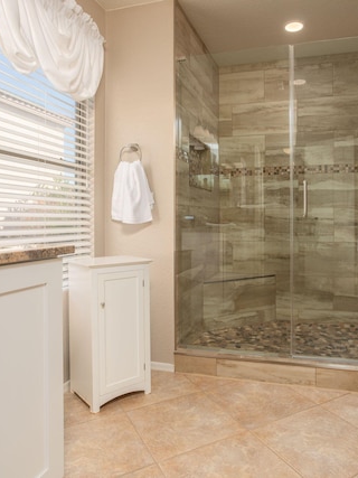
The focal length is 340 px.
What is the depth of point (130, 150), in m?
2.39
